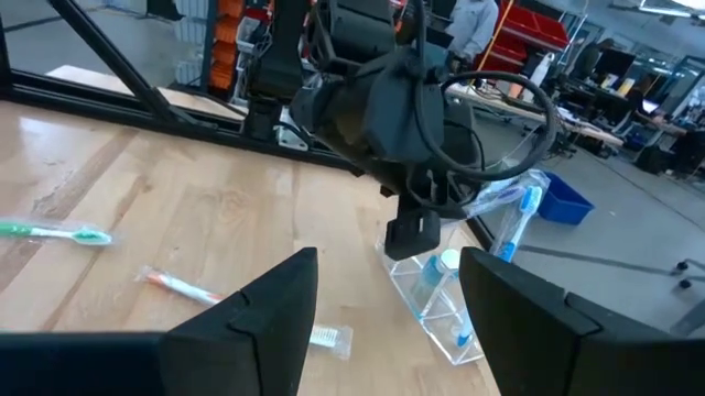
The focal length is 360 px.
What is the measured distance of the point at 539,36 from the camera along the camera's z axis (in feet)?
13.90

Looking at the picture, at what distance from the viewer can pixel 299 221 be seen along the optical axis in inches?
18.55

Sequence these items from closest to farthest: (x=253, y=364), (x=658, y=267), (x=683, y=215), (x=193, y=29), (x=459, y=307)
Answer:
(x=253, y=364)
(x=459, y=307)
(x=193, y=29)
(x=658, y=267)
(x=683, y=215)

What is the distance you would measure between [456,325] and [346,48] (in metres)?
0.31

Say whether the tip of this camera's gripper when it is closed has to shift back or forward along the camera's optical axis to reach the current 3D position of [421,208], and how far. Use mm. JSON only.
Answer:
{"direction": "forward", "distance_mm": 211}

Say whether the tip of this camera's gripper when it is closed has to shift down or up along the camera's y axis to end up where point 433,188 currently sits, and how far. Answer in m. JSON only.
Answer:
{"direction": "up", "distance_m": 0.029}

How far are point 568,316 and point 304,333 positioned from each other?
0.06 metres

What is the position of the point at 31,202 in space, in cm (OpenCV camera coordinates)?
(-32.9, 0.3, 35.9)

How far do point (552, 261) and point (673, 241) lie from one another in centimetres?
202.4

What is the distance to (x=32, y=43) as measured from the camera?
2629 millimetres

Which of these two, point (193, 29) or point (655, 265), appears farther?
point (655, 265)

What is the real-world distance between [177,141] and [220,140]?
6.3 cm

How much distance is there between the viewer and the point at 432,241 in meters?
0.30

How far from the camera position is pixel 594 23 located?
4.42 m

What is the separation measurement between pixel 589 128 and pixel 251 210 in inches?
114.12

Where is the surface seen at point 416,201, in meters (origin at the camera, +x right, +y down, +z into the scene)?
(0.059, 0.002, 0.335)

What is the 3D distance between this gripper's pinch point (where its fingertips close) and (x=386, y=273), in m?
0.34

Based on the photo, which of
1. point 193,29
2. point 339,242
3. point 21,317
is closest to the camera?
point 21,317

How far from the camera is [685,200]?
186.98 inches

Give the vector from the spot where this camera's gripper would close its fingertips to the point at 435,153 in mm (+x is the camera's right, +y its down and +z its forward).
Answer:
(45, -50, 133)

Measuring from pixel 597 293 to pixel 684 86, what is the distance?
403.1cm

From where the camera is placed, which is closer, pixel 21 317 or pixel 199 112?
pixel 21 317

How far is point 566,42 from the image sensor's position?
4273mm

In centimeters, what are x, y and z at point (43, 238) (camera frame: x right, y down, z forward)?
(-29.1, 3.6, 33.0)

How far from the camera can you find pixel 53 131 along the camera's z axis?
1.539ft

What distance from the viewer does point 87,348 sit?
0.114ft

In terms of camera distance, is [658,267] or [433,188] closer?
[433,188]
